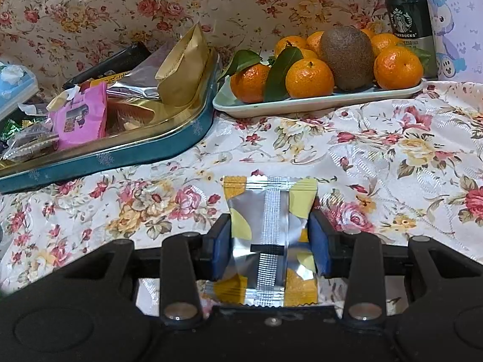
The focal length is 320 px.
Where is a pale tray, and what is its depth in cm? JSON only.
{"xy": [309, 104], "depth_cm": 25.3}
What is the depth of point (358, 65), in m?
0.26
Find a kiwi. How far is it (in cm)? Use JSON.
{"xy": [347, 58], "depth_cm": 25.9}
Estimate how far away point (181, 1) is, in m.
0.33
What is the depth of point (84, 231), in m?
0.19
